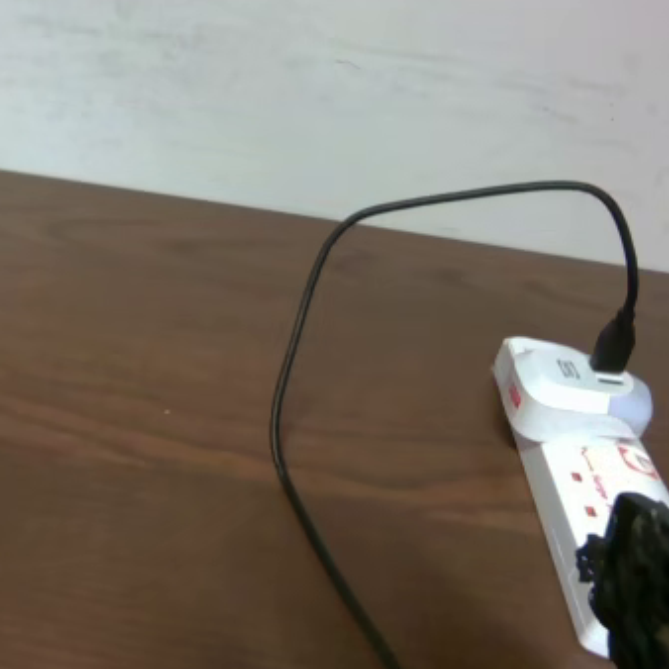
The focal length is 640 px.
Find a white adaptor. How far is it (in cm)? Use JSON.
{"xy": [576, 408], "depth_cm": 33.5}
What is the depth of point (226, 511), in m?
0.305
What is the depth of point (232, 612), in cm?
26.2
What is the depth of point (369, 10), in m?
0.519
